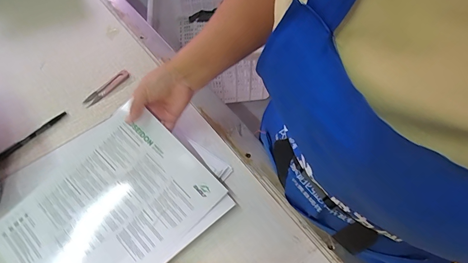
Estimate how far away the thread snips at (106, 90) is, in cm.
61.6
